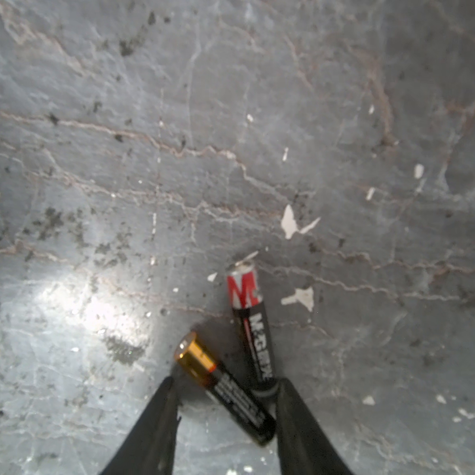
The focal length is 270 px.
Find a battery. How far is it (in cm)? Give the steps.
Position in the image: (207, 370)
Endpoints: (181, 341), (270, 439)
Apparent size = sqrt((270 - 181)**2 + (439 - 341)**2) = 132 px
True size ~ 4.5 cm
Distance from the camera = focal length * true size / apparent size = 270 * 4.5 / 132 = 9.2 cm
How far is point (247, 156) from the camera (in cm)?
8.2
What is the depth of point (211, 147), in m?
0.081
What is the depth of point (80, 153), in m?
0.081
